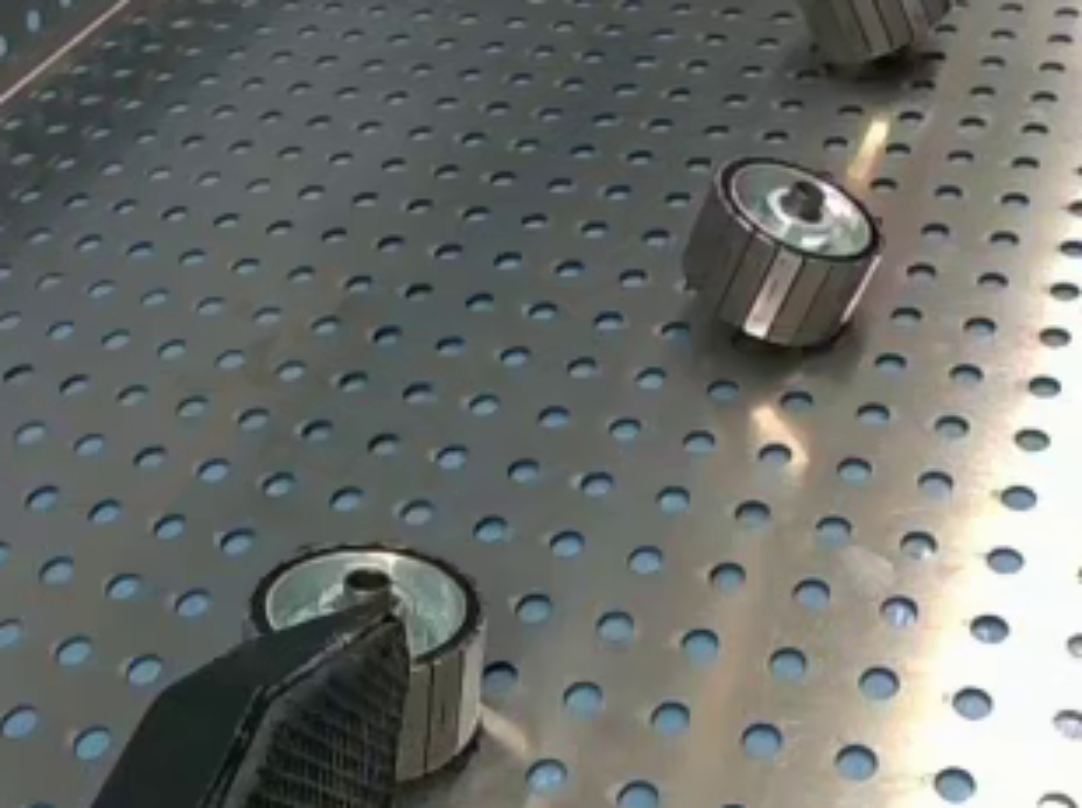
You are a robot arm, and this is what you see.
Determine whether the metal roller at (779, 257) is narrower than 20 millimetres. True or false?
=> false
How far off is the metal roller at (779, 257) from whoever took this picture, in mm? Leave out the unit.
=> 271
